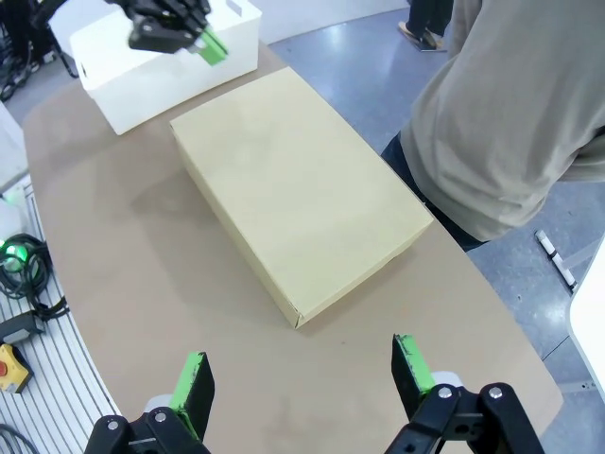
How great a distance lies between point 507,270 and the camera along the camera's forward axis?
4.860ft

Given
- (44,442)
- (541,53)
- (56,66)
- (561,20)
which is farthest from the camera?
(56,66)

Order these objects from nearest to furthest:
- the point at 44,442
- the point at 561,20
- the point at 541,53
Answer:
the point at 561,20 → the point at 541,53 → the point at 44,442

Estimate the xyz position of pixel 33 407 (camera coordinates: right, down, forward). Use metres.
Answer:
(-0.569, 0.367, 0.502)

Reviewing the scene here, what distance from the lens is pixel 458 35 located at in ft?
1.801

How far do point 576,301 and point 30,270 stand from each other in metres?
1.139

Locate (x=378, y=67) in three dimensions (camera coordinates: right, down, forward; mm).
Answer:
(528, -1145, 2149)

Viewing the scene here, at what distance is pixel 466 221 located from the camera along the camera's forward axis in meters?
0.686

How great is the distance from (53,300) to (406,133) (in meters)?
0.869

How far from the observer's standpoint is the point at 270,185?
0.435m

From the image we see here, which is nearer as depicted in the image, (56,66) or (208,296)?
(208,296)

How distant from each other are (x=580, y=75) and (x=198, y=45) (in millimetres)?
489

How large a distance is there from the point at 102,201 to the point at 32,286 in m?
0.285

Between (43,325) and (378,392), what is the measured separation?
662 mm

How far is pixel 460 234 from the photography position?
29.45 inches

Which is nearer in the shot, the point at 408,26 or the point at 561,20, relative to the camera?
the point at 561,20

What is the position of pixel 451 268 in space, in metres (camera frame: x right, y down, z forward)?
(0.247, 0.056, 0.533)

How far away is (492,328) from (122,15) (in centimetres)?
94.9

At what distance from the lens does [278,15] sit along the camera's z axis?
2.102 metres

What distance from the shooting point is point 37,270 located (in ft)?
1.968

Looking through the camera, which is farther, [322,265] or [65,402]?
[65,402]

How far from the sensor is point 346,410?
44.0 cm

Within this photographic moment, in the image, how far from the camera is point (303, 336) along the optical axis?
47.9cm
